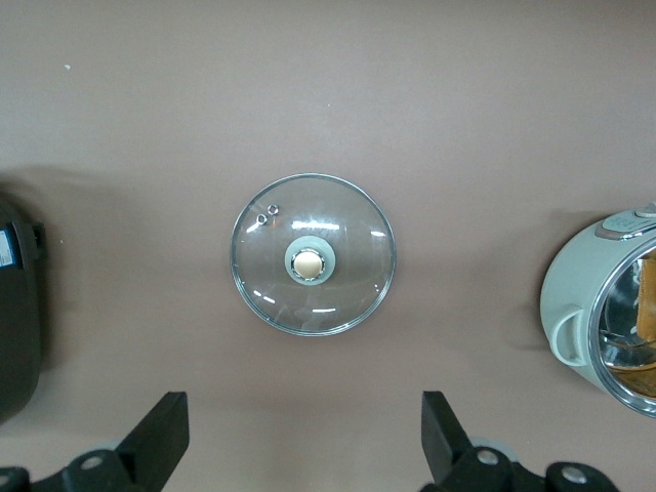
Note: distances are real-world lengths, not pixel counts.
straight-line distance the spot at pixel (622,219) to the spot at pixel (99,166) ... 71.4 centimetres
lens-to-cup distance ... cup not found
3D dist the spot at pixel (94,338) to the lid at pixel (313,255) ... 37.3 centimetres
